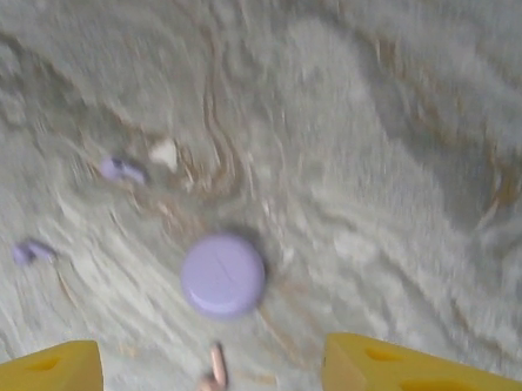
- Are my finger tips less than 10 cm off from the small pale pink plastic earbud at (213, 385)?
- Nope
